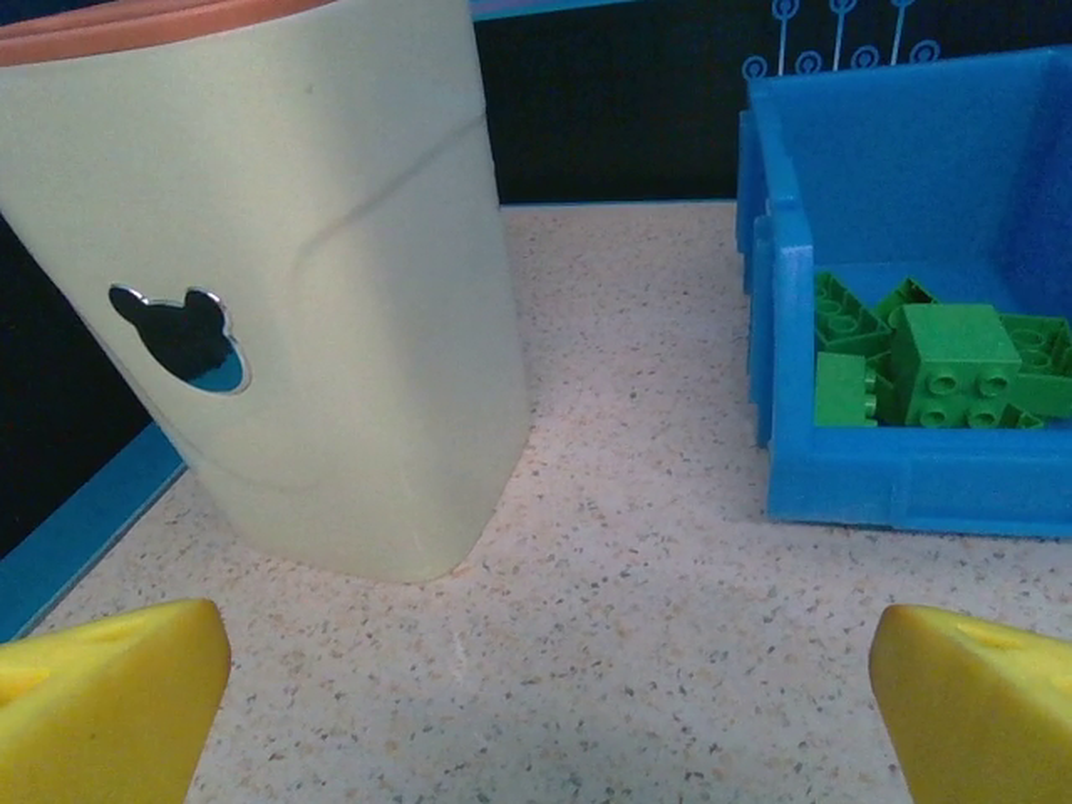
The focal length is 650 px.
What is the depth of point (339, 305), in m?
0.19
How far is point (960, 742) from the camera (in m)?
0.07
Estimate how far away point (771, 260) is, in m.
0.23
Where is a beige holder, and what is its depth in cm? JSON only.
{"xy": [319, 283], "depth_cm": 18.0}
